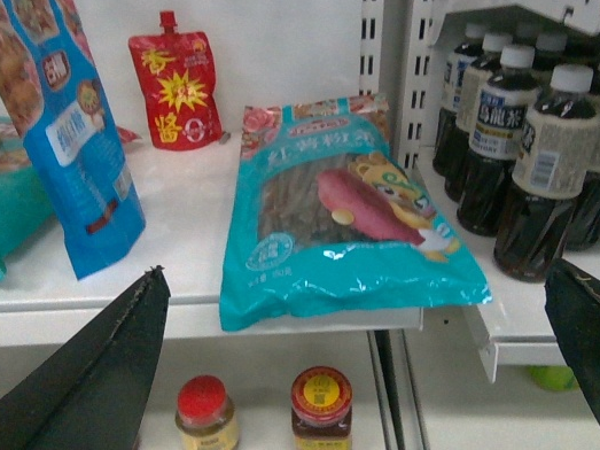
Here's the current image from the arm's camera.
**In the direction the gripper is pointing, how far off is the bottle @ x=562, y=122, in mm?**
281mm.

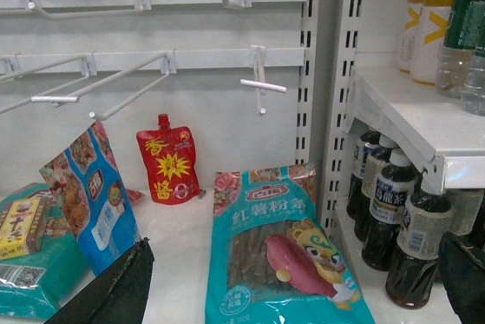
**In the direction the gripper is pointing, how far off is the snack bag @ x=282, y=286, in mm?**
229mm.

